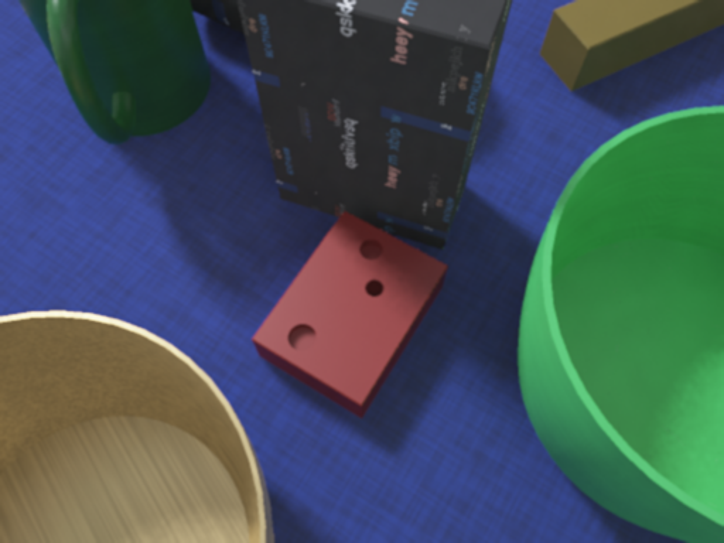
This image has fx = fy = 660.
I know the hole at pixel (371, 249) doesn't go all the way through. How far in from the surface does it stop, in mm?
5
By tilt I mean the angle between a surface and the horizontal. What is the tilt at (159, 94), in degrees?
90
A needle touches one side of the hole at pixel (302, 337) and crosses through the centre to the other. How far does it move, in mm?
11
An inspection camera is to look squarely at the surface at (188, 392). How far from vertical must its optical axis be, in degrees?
79
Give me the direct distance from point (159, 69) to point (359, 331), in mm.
148
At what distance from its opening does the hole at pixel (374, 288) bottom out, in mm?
14
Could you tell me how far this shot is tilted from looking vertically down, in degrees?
25
